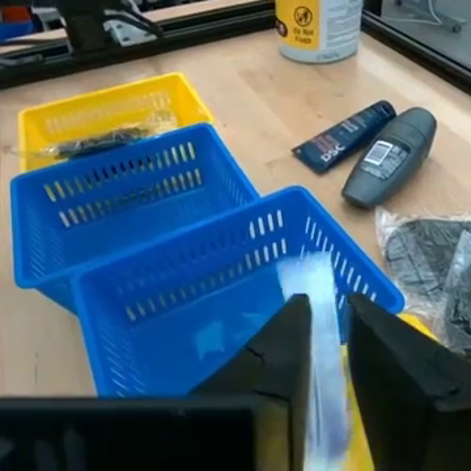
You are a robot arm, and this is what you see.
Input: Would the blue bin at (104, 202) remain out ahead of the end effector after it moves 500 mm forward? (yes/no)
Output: No.
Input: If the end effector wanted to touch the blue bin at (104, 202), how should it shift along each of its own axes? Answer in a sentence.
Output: You'd move 157 mm left, 37 mm down and 233 mm forward.
